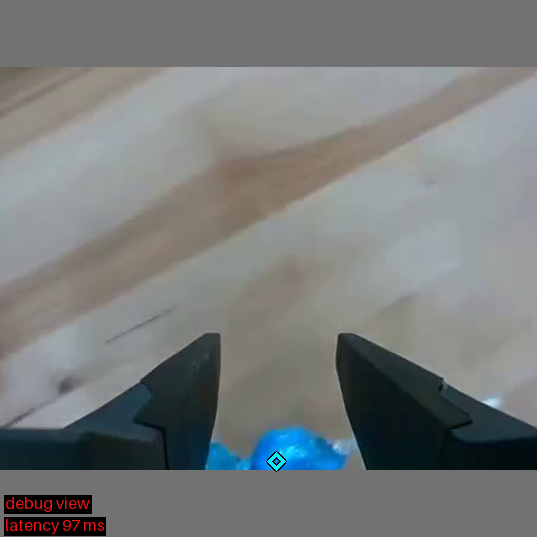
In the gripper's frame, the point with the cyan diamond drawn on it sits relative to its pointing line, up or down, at thirty-seven millimetres down.
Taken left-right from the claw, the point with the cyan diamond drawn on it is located two millimetres left.
